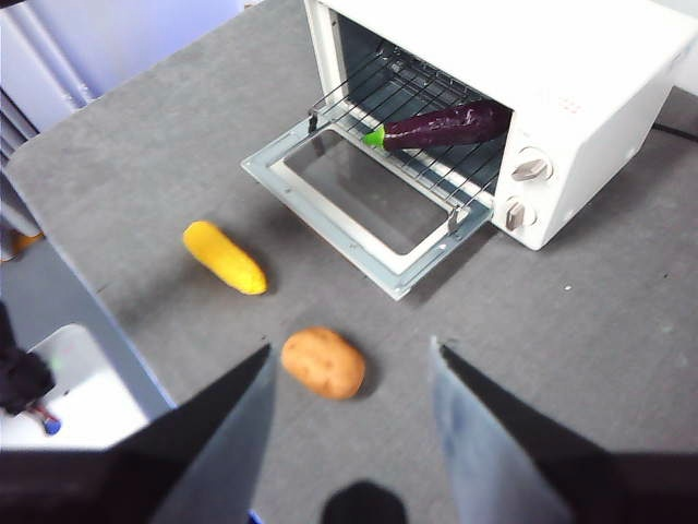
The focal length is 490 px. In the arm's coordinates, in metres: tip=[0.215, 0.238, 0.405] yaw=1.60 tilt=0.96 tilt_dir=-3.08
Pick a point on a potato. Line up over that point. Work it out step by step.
Potato: at (319, 357)
Spot straight below the gripper: (372, 522)
Gap right in the image ≈ -0.051 m
Gap up in the image ≈ 0.139 m
Image right, in the arm's axes = (cos(yaw), sin(yaw)) = (cos(1.60), sin(1.60)) = (-0.029, 1.000)
Image up, in the arm's axes = (-sin(yaw), cos(yaw)) = (-1.000, -0.029)
Move = gap right × image right + gap up × image up = -0.051 × (-0.029, 1.000) + 0.139 × (-1.000, -0.029) = (-0.138, -0.055) m
Target = tip + move = (0.215, 0.238) + (-0.138, -0.055) = (0.077, 0.183) m
Distance to move = √((-0.138)² + (-0.055)²) = 0.149 m
Lined up to begin with (within 0.02 m)? 0.149 ≥ 0.02, so no
